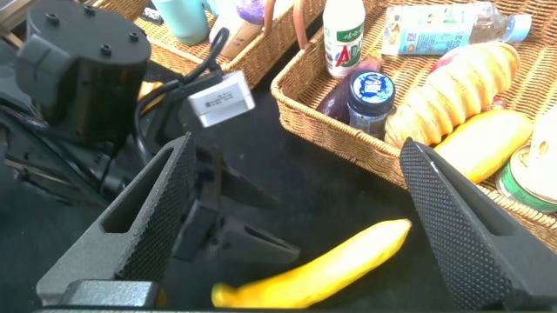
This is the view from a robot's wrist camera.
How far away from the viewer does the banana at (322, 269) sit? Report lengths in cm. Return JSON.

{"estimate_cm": 28.0}

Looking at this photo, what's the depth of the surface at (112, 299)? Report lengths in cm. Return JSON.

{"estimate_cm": 6.1}

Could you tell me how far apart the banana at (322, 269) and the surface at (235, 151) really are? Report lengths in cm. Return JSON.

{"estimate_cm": 20.5}

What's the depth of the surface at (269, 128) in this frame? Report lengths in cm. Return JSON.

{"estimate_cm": 41.7}

